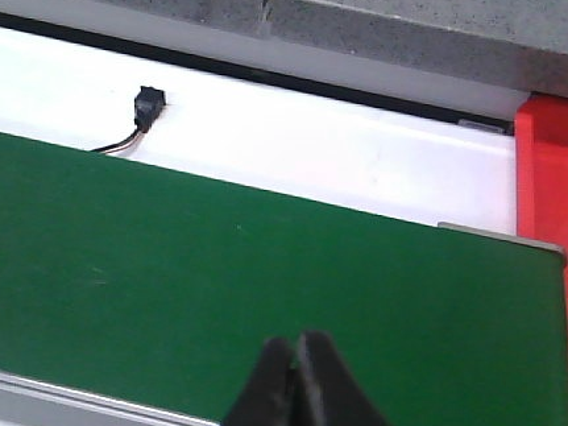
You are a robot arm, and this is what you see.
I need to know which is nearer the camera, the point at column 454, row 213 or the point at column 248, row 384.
point at column 248, row 384
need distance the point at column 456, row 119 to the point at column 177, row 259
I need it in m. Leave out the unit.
0.301
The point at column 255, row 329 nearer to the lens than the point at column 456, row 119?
yes
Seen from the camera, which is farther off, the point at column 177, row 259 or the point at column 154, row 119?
point at column 154, row 119
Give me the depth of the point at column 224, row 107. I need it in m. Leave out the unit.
0.547
